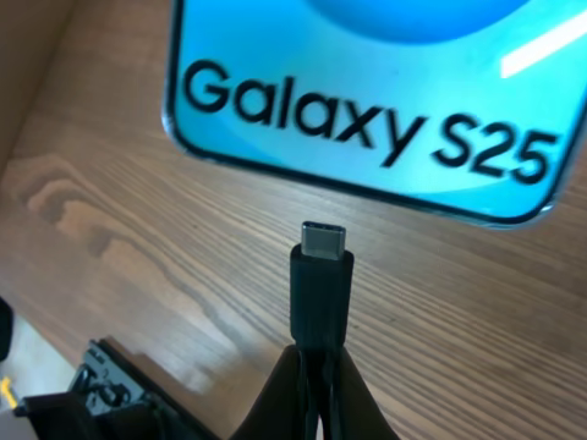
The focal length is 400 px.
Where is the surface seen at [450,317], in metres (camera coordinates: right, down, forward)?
(0.133, 0.082, 0.328)

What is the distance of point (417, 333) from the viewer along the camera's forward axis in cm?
33.8

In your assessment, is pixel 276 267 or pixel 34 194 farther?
pixel 34 194

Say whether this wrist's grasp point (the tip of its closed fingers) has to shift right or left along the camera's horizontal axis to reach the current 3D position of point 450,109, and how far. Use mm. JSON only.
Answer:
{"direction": "right", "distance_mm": 19}

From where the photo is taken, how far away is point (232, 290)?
0.440m

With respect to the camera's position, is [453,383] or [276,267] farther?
[276,267]

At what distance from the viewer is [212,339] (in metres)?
0.442

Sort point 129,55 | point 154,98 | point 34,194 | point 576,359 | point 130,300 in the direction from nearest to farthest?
point 576,359 → point 130,300 → point 154,98 → point 129,55 → point 34,194

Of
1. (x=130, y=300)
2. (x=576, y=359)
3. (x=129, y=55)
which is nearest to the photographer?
(x=576, y=359)

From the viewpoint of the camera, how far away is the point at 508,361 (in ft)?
0.989

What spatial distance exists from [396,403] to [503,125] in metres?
0.332

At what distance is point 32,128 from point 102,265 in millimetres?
335

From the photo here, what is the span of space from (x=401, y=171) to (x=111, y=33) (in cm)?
72.9

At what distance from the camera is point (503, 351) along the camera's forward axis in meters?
0.304

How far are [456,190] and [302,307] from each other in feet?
0.139

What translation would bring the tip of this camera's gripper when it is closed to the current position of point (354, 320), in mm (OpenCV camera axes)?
(52, 60, 274)

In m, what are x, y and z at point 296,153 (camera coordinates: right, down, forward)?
(0.001, -0.011, 0.068)

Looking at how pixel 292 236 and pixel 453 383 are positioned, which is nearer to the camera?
pixel 453 383

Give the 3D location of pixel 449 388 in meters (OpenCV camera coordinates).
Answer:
(0.129, 0.138, 0.318)

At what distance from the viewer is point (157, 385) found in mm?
466

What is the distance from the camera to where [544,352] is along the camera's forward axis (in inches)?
11.43

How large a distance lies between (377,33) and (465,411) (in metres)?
0.333

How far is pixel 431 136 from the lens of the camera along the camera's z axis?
0.063m

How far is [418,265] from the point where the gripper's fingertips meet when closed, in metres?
0.276

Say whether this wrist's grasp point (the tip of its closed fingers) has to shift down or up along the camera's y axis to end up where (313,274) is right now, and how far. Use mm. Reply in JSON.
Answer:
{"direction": "up", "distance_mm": 23}

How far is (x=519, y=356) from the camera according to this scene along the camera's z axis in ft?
0.979

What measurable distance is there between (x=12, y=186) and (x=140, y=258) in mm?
353
